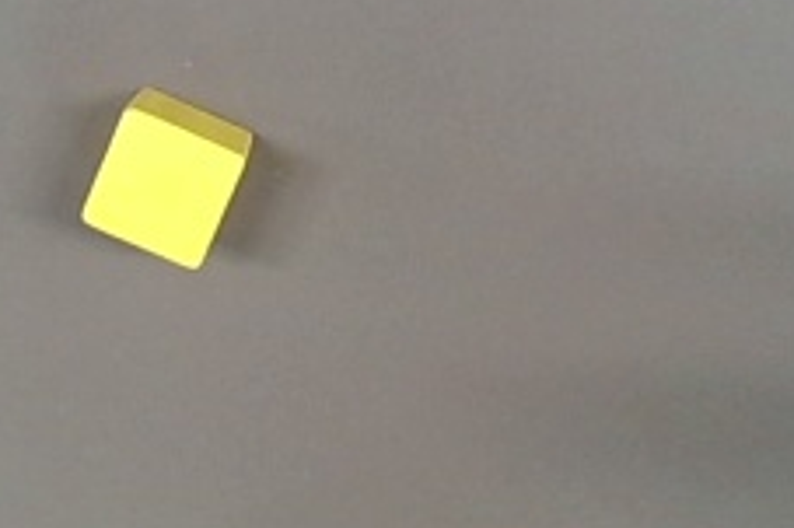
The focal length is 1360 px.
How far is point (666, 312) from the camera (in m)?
0.57
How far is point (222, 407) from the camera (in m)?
0.59
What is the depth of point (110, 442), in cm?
59.4
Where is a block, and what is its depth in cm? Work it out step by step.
Location: (176, 159)
Endpoints: (137, 247), (197, 109)
Size in pixels = √((197 − 137)² + (247 − 109)²) = 150 px
Physical size ≈ 5.9 cm
Depth = focal length × physical size / size in pixels = 1360 × 5.9 / 150 = 53.5 cm
